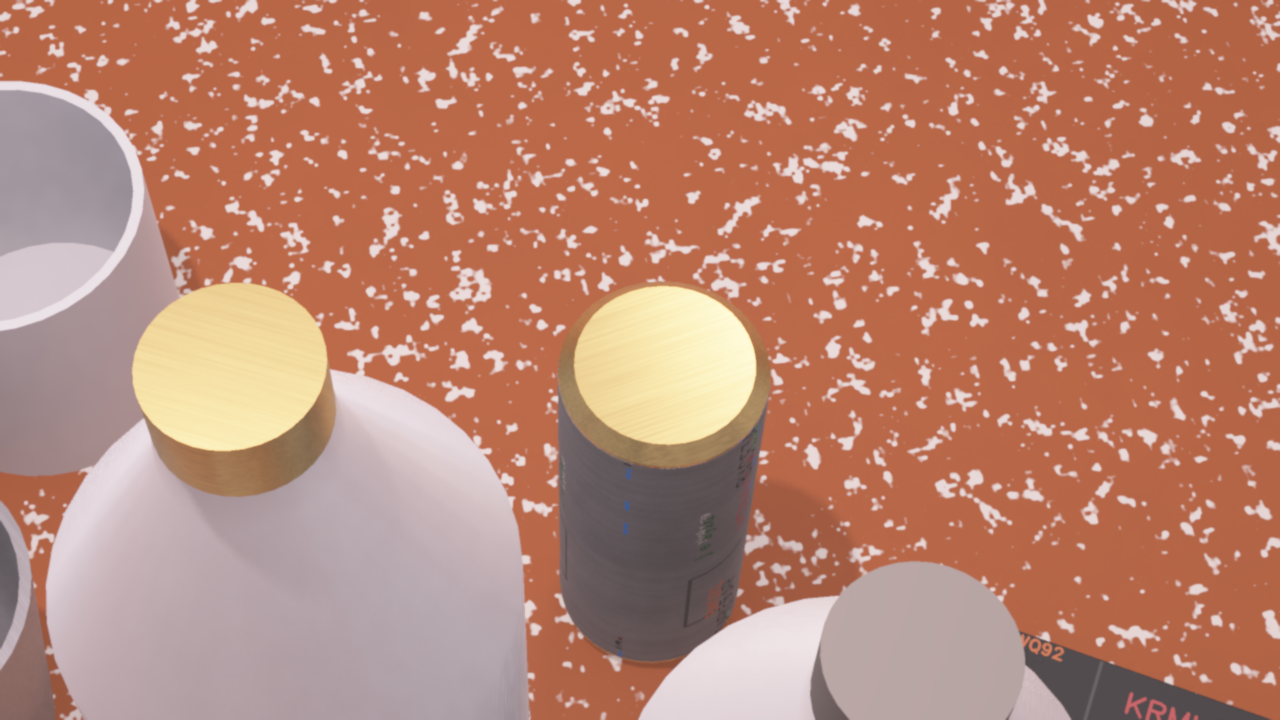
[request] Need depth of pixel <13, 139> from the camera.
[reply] Somewhere near 67.0 centimetres.
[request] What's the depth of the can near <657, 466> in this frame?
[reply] It's about 54.4 centimetres away.
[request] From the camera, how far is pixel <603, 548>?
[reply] Estimated at 59.5 centimetres.
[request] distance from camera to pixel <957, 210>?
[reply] Its depth is about 74.0 centimetres.
